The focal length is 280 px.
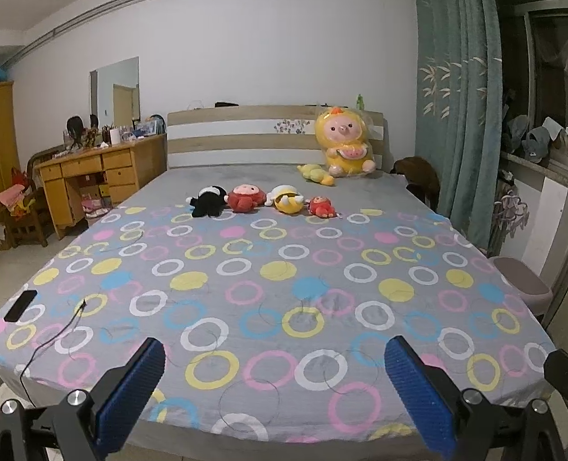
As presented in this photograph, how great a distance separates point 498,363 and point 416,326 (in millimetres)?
247

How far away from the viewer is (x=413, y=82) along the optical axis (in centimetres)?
188.1

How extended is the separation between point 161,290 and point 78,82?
2.73 metres

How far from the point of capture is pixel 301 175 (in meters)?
1.92

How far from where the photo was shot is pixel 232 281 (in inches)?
30.10

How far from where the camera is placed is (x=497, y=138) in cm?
103.4

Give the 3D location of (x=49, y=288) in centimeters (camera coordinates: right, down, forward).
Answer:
(-79.4, 17.1, 67.4)

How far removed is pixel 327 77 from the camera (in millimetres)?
1981

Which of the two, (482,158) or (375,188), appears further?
(375,188)

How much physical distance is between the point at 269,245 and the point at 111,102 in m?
2.29

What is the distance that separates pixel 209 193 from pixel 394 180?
4.302 ft

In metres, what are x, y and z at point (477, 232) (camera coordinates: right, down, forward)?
(1.046, -0.021, 1.229)

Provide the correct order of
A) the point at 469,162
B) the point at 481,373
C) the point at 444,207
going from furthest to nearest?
the point at 444,207
the point at 469,162
the point at 481,373

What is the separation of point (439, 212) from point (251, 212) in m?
1.22

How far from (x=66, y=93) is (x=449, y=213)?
3.55 meters

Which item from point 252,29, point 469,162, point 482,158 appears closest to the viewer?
point 482,158

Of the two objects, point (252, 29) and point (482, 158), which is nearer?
point (482, 158)

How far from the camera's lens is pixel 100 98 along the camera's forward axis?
79.31 inches

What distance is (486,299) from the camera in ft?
2.19

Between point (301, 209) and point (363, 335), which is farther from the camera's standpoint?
point (301, 209)

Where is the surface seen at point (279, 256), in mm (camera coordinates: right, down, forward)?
(-16, 85, 897)

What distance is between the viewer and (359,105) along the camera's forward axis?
6.664 ft

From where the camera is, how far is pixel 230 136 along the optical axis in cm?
211.3
